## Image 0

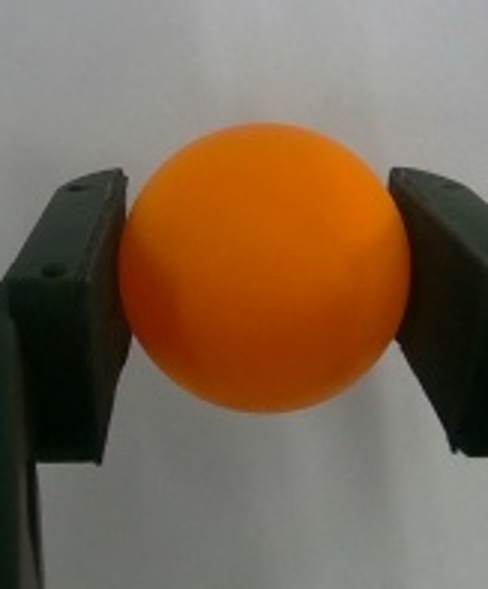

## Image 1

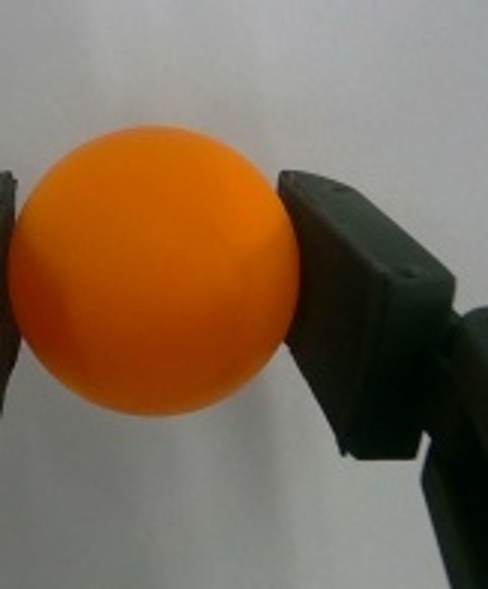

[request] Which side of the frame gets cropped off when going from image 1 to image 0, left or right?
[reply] right
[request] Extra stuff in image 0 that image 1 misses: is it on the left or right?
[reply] left
